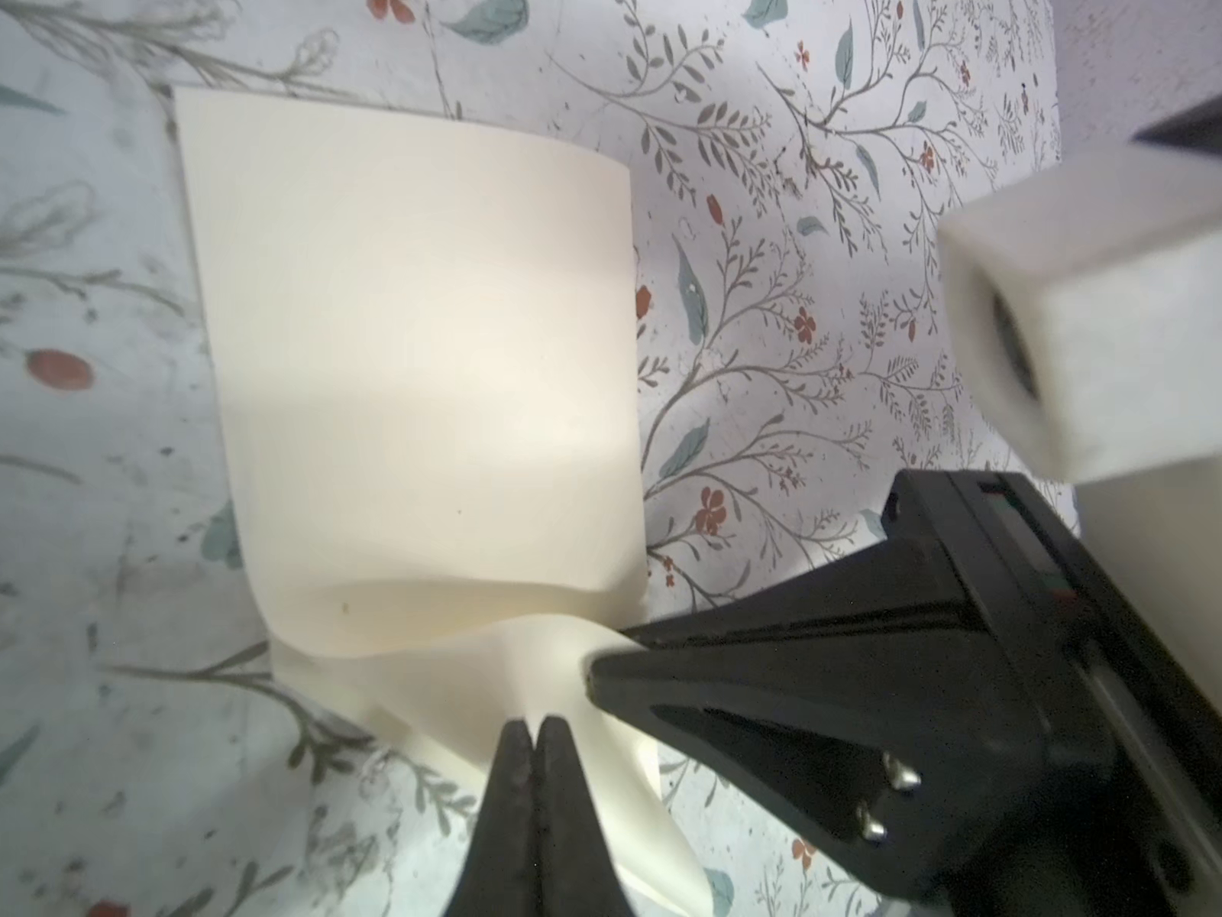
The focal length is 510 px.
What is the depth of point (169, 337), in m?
0.089
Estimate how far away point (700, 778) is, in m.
0.163
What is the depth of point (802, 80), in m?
0.206
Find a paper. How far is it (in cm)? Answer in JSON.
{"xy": [417, 253], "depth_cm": 11.4}
